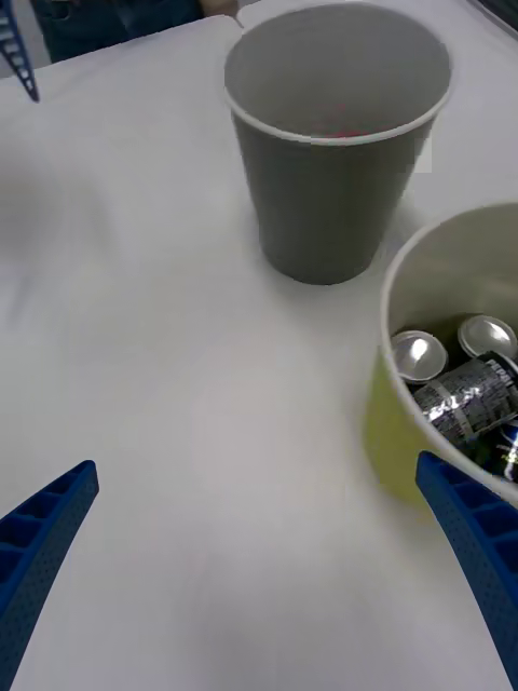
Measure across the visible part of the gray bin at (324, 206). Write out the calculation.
Real size ~ 18.7 cm
Opposite edges: (225, 90), (410, 175)
Size in the image = sqrt((410 - 225)**2 + (175 - 90)**2) = 204 px
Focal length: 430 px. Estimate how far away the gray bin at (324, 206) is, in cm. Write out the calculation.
Depth = focal length * real size / size in the image = 430 * 18.7 / 204 = 39.4 cm
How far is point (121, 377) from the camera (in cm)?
49.3
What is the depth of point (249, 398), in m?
0.474
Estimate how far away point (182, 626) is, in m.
0.378
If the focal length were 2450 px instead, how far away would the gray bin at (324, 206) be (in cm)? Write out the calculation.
Depth = focal length * real size / size in the image = 2450 * 18.7 / 204 = 224.6 cm
